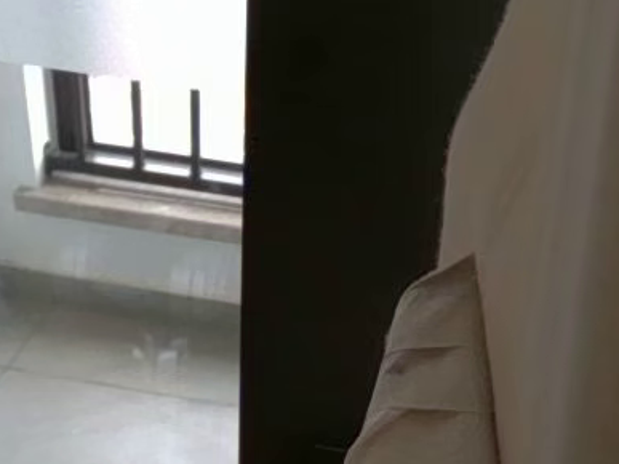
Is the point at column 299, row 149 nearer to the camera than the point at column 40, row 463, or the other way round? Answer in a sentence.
In this photo, of the point at column 40, row 463 and the point at column 299, row 149, the one closer to the camera is the point at column 299, row 149.
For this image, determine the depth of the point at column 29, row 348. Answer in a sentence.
The camera depth at the point at column 29, row 348 is 2.18 meters.
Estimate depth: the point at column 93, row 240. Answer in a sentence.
Looking through the camera, the point at column 93, row 240 is about 2.27 meters away.
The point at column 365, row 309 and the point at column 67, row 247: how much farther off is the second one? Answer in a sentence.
The extra depth of the point at column 67, row 247 over the point at column 365, row 309 is 1.92 meters.
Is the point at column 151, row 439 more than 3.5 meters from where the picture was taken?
no
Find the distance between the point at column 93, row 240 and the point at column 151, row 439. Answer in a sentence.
The Euclidean distance from the point at column 93, row 240 to the point at column 151, row 439 measures 0.51 meters.
